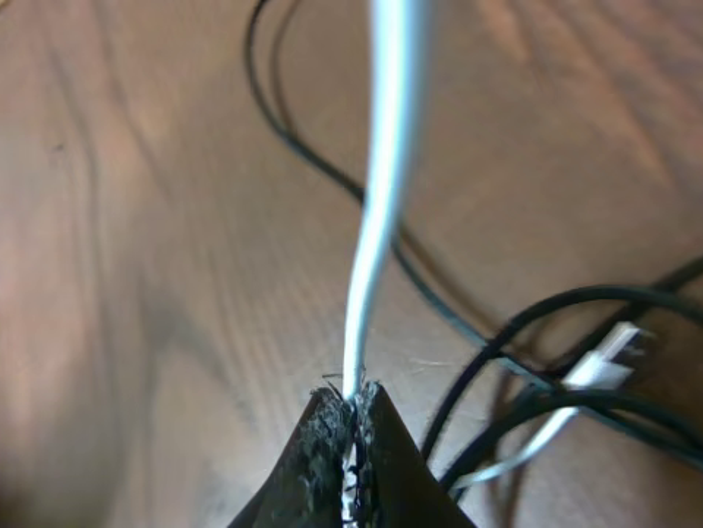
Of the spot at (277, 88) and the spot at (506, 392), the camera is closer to the spot at (506, 392).
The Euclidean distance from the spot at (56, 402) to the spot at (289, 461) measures 264mm.
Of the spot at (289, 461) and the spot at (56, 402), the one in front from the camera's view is the spot at (289, 461).
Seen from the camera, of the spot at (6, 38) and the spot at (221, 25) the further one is the spot at (6, 38).
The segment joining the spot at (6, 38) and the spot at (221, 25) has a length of 347mm.
